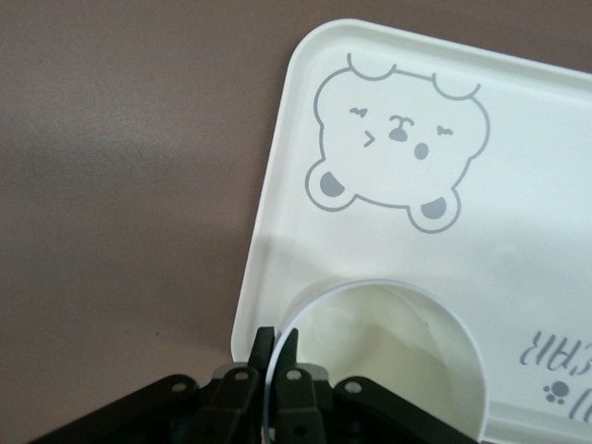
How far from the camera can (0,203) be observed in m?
0.220

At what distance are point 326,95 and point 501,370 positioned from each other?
20.2 cm

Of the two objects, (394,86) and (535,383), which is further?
(535,383)

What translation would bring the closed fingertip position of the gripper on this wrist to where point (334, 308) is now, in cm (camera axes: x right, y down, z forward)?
(3.1, -1.5, 4.0)

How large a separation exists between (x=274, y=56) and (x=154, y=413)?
18.7 cm

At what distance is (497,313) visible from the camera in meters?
0.221

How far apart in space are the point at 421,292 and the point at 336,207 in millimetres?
74

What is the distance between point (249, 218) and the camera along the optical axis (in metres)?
0.218

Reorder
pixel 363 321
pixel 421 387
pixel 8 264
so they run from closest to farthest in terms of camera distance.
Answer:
pixel 421 387
pixel 363 321
pixel 8 264

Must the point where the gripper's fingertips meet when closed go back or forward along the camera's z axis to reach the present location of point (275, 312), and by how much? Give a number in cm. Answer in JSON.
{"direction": "forward", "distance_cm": 5.8}

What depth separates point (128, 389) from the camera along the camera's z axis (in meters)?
0.232

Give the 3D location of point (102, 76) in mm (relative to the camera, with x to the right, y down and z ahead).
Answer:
(-116, -88, 210)

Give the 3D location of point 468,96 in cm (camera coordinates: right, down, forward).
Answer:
(9.8, -7.5, 20.6)

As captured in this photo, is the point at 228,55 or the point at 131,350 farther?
the point at 131,350

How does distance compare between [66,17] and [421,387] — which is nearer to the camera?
[421,387]

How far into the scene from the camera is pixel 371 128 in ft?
0.684

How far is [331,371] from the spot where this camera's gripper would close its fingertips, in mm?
58

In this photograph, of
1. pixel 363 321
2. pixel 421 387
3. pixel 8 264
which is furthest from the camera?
pixel 8 264

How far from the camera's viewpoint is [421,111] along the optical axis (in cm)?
20.7

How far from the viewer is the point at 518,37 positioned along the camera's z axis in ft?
0.669

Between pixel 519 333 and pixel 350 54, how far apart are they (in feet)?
0.651

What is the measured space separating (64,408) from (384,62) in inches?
11.69

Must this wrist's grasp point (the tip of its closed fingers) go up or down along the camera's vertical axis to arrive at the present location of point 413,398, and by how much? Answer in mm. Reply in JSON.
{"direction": "down", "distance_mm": 21}

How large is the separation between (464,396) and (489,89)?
16.5 centimetres

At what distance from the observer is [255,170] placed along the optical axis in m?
0.215

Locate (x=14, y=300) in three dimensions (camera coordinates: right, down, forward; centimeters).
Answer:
(-18.1, 4.7, 22.7)

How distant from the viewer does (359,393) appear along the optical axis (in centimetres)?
10.7
